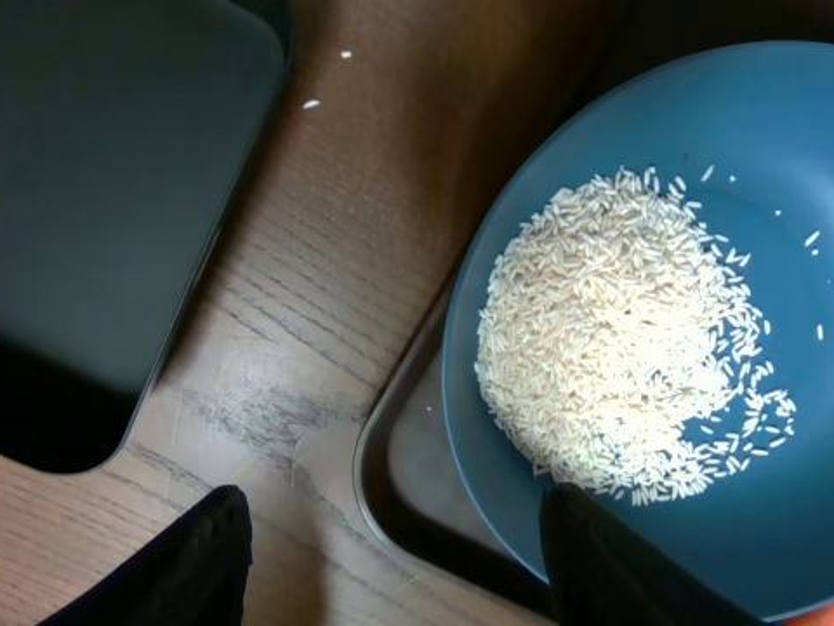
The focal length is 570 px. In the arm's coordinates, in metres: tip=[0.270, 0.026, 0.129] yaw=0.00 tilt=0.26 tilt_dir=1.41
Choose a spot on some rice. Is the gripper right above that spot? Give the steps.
Rice: pixel (603, 367)
Going straight down, the gripper lands at: (379, 330)
Offset right in the image ≈ 0.089 m
Offset up in the image ≈ -0.013 m
Image right, in the arm's axes = (cos(yaw), sin(yaw)) = (cos(0.00), sin(0.00)) = (1.000, 0.000)
Image up, in the arm's axes = (-sin(yaw), cos(yaw)) = (0.000, 1.000)
Move = offset right × image right + offset up × image up = 0.089 × (1.000, 0.000) + (-0.013) × (0.000, 1.000) = (0.089, -0.013) m
Goal = tip + move = (0.270, 0.026) + (0.089, -0.013) = (0.359, 0.013) m
Distance to move = √(0.089² + (-0.013)²) = 0.090 m
Lined up (within 0.02 m)? 0.090 ≥ 0.02, so no
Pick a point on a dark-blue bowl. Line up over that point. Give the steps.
Dark-blue bowl: pixel (812, 119)
Going straight down, the gripper lands at: (379, 330)
Offset right in the image ≈ 0.149 m
Offset up in the image ≈ 0.082 m
Image right, in the arm's axes = (cos(yaw), sin(yaw)) = (cos(0.00), sin(0.00)) = (1.000, 0.000)
Image up, in the arm's axes = (-sin(yaw), cos(yaw)) = (0.000, 1.000)
Move = offset right × image right + offset up × image up = 0.149 × (1.000, 0.000) + 0.082 × (0.000, 1.000) = (0.149, 0.082) m
Goal = tip + move = (0.270, 0.026) + (0.149, 0.082) = (0.419, 0.108) m
Distance to move = √(0.149² + 0.082²) = 0.170 m
Lined up to begin with (within 0.02 m)? 0.170 ≥ 0.02, so no
